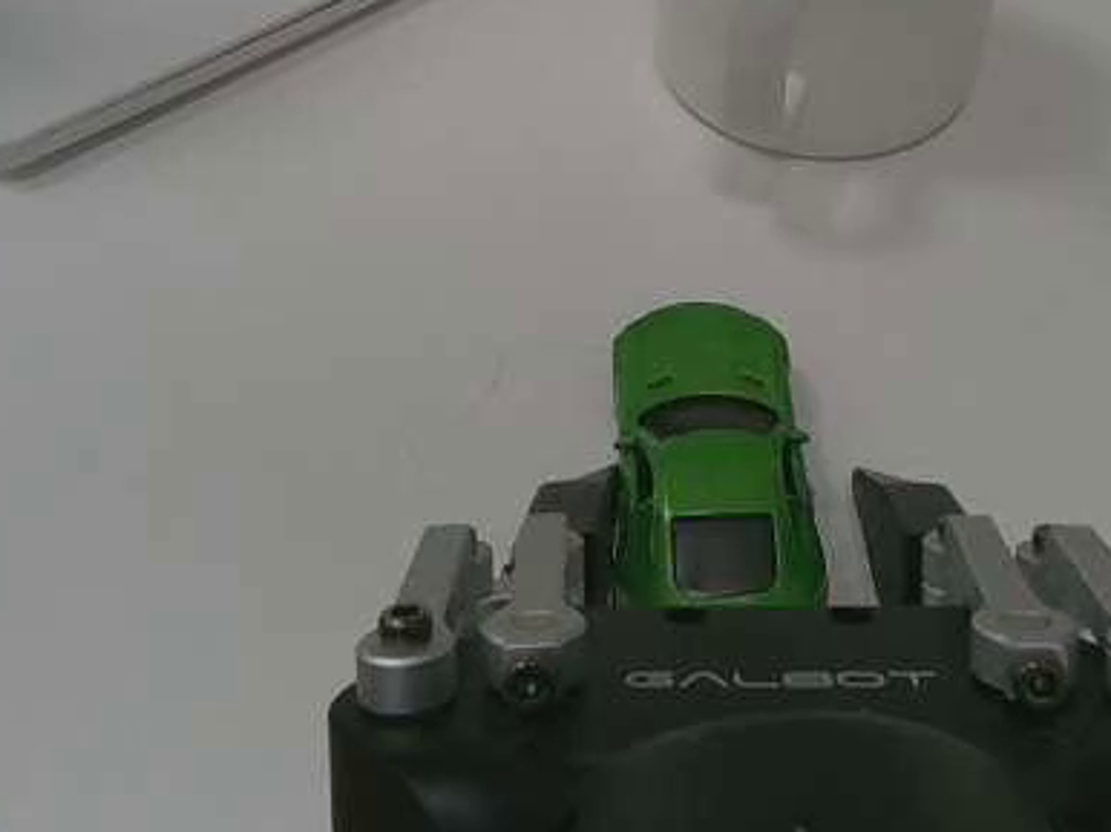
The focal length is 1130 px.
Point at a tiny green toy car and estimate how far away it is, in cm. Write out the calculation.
Pixel: (715, 513)
Edges: (620, 454), (801, 454)
Size in the image = 801 - 620 = 181 px
True size ≈ 3.4 cm
Distance from the camera = focal length × true size / size in the image = 1130 × 3.4 / 181 = 21.2 cm
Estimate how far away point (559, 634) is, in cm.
12.3
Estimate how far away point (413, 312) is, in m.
0.261
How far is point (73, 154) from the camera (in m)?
0.292
